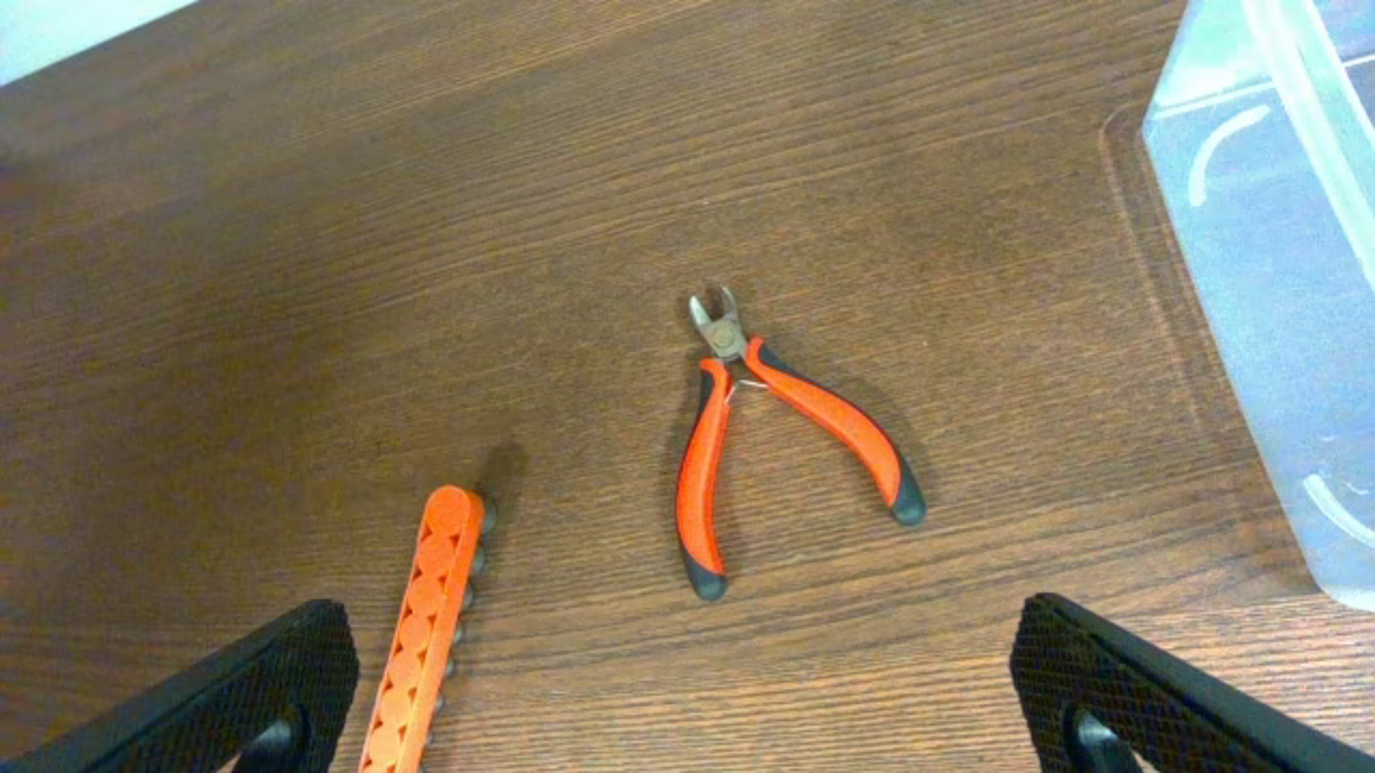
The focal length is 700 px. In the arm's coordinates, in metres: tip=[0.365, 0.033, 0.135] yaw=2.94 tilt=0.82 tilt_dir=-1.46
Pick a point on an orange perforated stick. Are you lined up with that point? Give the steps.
Orange perforated stick: at (456, 522)
Going straight down, the gripper lands at: (825, 625)
Gap right in the image ≈ -0.127 m
Gap up in the image ≈ 0.033 m
Image right, in the arm's axes = (cos(yaw), sin(yaw)) = (cos(2.94), sin(2.94)) = (-0.980, 0.200)
Image up, in the arm's axes = (-sin(yaw), cos(yaw)) = (-0.200, -0.980)
Move = gap right * image right + gap up * image up = -0.127 * (-0.980, 0.200) + 0.033 * (-0.200, -0.980) = (0.118, -0.058) m
Target = tip + move = (0.365, 0.033) + (0.118, -0.058) = (0.483, -0.025) m
Distance to move = sqrt(0.118^2 + (-0.058)^2) = 0.131 m
Lined up (within 0.02 m)? 0.131 >= 0.02, so no
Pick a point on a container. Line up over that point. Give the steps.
Container: at (1257, 129)
Going straight down, the gripper lands at: (825, 625)
Gap right in the image ≈ 0.113 m
Gap up in the image ≈ 0.109 m
Image right, in the arm's axes = (cos(yaw), sin(yaw)) = (cos(2.94), sin(2.94)) = (-0.980, 0.200)
Image up, in the arm's axes = (-sin(yaw), cos(yaw)) = (-0.200, -0.980)
Move = gap right * image right + gap up * image up = 0.113 * (-0.980, 0.200) + 0.109 * (-0.200, -0.980) = (-0.133, -0.084) m
Target = tip + move = (0.365, 0.033) + (-0.133, -0.084) = (0.232, -0.051) m
Distance to move = sqrt((-0.133)^2 + (-0.084)^2) = 0.157 m
Lined up to begin with (within 0.02 m)? 0.157 >= 0.02, so no
